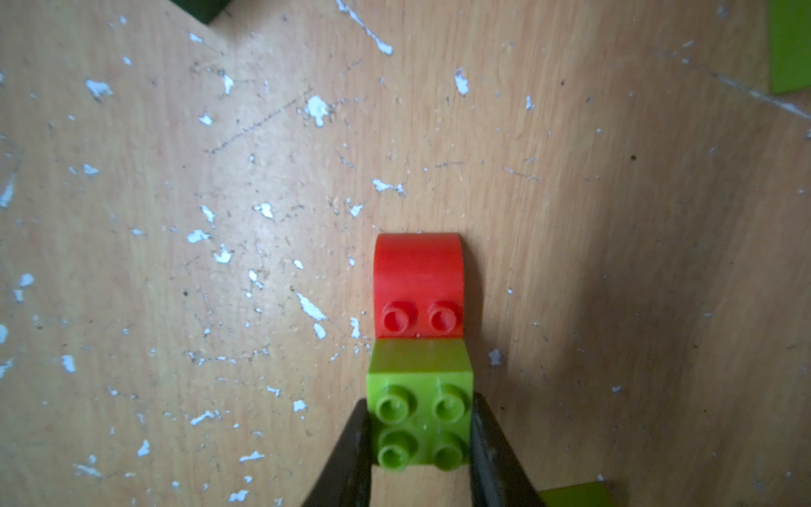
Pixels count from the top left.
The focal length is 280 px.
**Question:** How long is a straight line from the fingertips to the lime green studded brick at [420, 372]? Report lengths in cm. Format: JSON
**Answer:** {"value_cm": 2.3}

